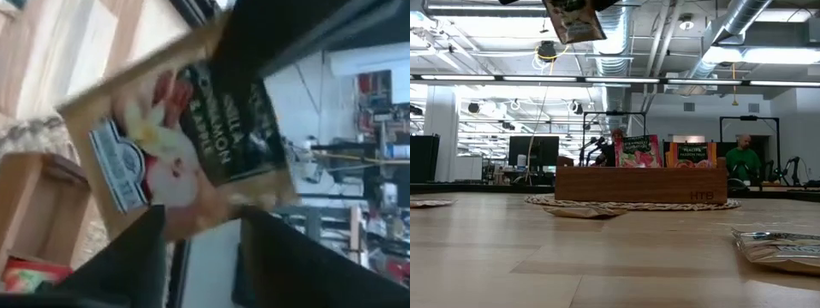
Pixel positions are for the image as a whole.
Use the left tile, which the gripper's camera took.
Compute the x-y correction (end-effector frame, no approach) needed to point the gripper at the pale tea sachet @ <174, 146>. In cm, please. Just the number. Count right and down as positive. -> [-0.9, -1.6]
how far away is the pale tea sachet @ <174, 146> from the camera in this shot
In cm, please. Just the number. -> 12.0
